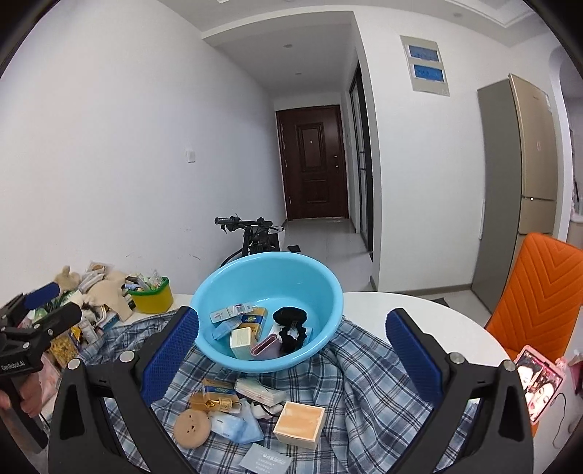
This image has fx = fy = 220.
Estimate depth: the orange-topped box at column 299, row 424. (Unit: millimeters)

Around 234 millimeters

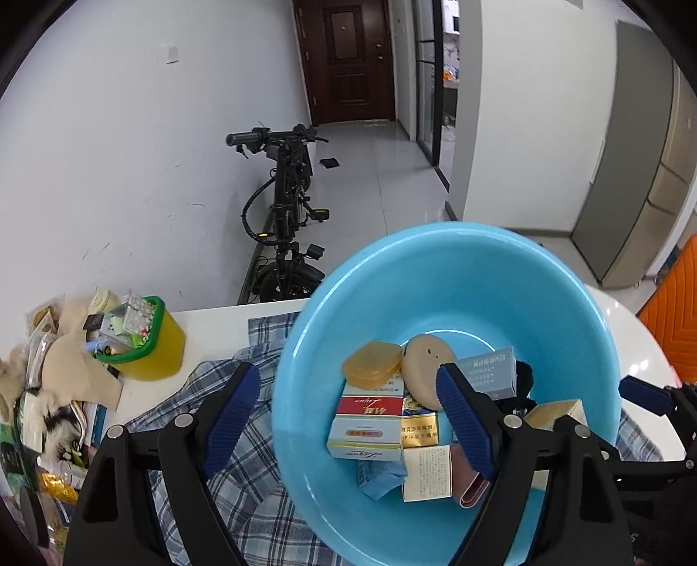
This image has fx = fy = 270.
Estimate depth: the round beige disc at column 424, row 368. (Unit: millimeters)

Around 237 millimeters

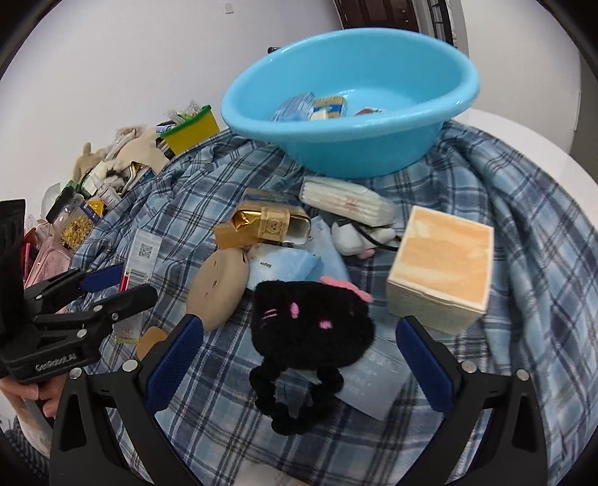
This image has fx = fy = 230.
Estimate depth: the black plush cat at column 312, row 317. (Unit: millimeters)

Around 107 millimeters

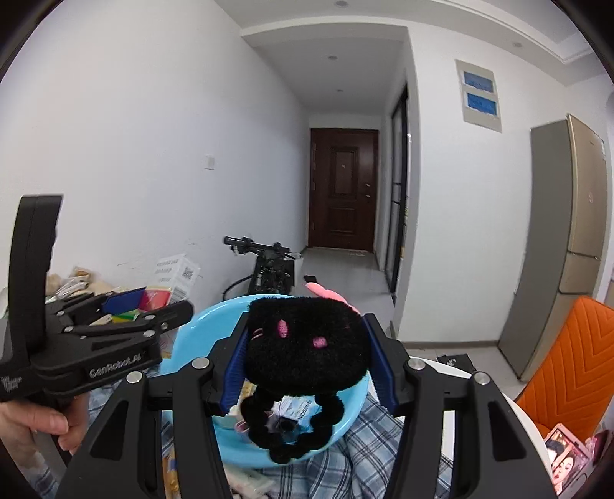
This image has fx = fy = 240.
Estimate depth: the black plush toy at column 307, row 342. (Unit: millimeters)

Around 93 millimeters

